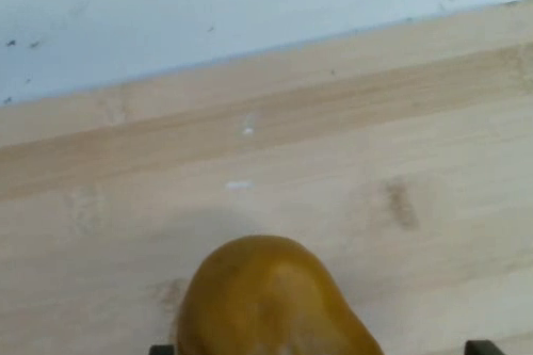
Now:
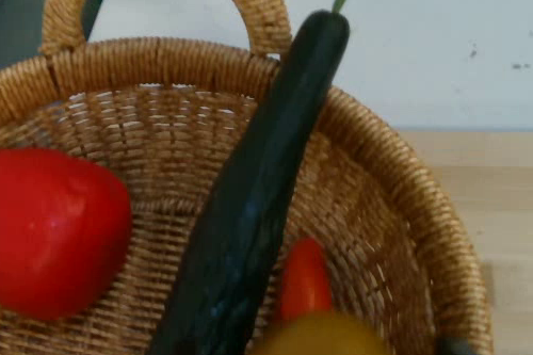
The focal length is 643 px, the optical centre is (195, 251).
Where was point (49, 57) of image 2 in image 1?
out of view
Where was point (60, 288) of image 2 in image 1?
out of view
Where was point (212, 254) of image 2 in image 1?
out of view
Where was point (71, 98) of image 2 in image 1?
out of view
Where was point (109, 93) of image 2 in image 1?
out of view
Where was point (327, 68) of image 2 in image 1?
out of view
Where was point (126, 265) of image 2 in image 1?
out of view
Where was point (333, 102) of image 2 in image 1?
out of view
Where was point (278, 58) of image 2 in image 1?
out of view
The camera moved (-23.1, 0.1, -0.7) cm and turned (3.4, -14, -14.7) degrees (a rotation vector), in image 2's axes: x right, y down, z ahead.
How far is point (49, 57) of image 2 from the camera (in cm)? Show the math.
Match in image 1: out of view, so can't triangulate
Depth: about 28.1 cm
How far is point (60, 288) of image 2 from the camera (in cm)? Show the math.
Match in image 1: out of view, so can't triangulate
Depth: about 26.3 cm
